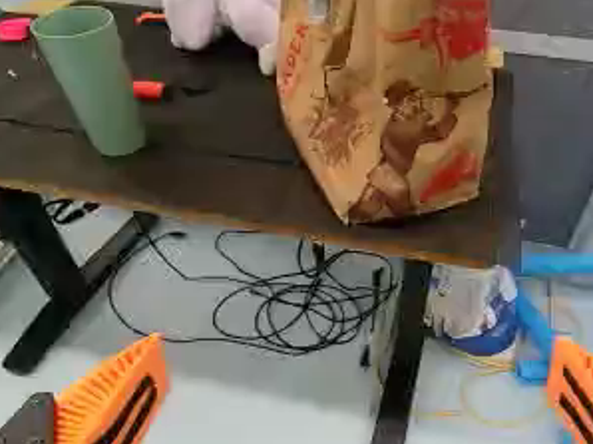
object width the green cup located at (76,38)	3.0 inches
estimated 3D distance, the bag located at (387,88) to the green cup located at (76,38)	14.2 inches
the green cup located at (76,38) camera depth	20.5 inches
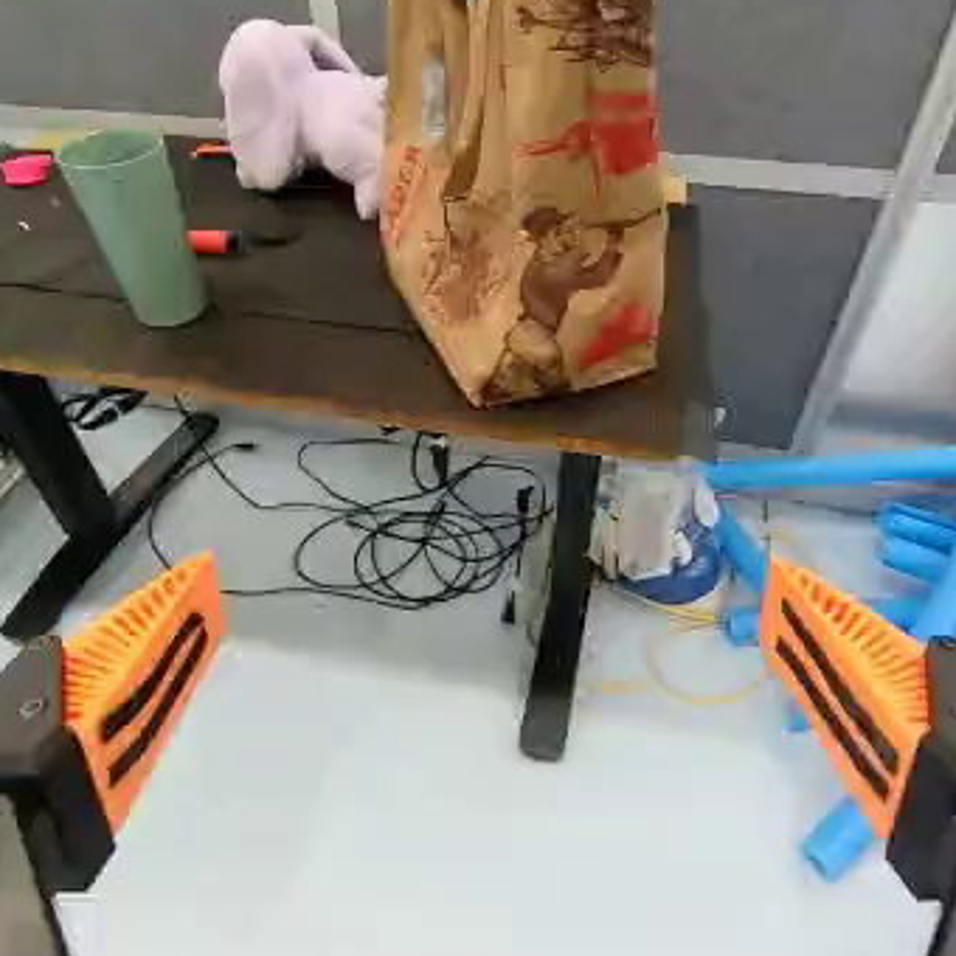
estimated 3D distance, the bag located at (518,170) to the pink plush toy located at (302,108)	21.1 inches
the bag located at (518,170) camera depth	17.2 inches
